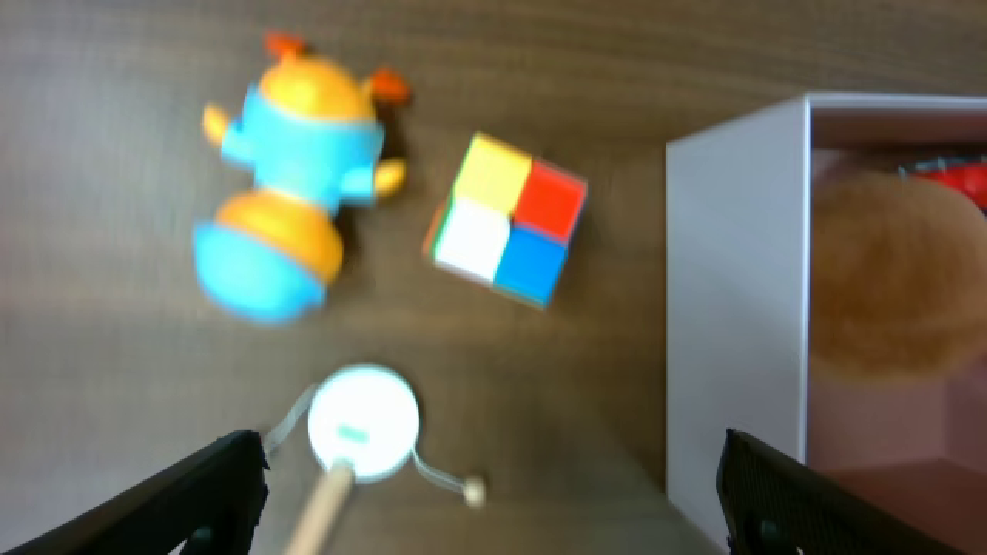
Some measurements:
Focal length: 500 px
> What planar nudge makes the fingers point straight at the cube at (x=509, y=219) in mm? Return JSON. Positive means right and down.
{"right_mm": 7, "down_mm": -7}
> Ignoring left-right and up-down, how far ahead of the fingers along the gripper's pointing direction is the cube at (x=509, y=219) in mm? Return JSON.
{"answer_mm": 114}
> If the gripper were to line up with the wooden stick at (x=321, y=511), would it shift left or right? Return JSON.
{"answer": "left"}
> How far should the end effector advance along its axis to be level with the wooden stick at (x=321, y=511) in mm? Return JSON.
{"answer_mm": 84}
